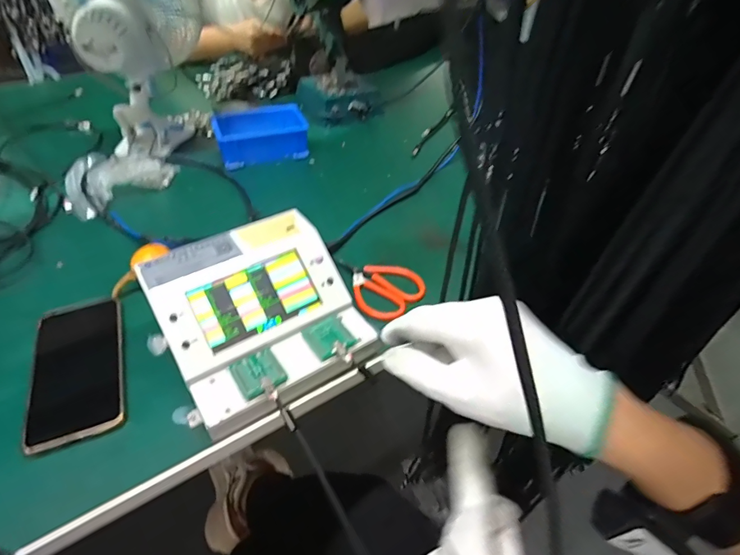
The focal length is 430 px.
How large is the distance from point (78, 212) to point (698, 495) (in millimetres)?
715

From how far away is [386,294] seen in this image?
19.24 inches

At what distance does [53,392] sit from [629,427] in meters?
0.471

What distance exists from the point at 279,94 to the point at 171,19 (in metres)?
0.290

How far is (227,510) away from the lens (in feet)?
2.809

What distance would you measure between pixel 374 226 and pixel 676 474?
380mm

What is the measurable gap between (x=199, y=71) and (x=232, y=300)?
75.7 cm

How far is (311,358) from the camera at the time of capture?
0.393 m

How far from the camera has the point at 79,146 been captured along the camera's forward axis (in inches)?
28.87

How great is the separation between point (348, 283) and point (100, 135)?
0.578 m

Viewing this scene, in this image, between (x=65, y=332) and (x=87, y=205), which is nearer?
(x=65, y=332)

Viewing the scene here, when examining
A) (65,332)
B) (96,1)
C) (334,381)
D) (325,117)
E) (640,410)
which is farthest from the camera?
(325,117)

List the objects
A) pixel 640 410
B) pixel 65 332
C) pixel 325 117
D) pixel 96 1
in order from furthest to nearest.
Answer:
pixel 325 117, pixel 96 1, pixel 65 332, pixel 640 410

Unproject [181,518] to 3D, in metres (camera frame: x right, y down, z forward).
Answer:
(-0.359, 0.457, 0.815)

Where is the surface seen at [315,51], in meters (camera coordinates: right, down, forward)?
(-0.109, -0.454, 0.862)

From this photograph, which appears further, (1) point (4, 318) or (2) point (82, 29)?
(2) point (82, 29)

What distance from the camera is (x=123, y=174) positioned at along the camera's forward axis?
2.011 feet

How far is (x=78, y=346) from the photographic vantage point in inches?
16.99

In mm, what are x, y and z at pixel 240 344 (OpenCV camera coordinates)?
(-118, 61, 391)

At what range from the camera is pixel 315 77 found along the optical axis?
0.847 metres

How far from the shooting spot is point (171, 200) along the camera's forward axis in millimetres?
662

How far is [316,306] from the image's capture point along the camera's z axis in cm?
42.5

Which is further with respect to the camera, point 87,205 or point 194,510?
point 194,510
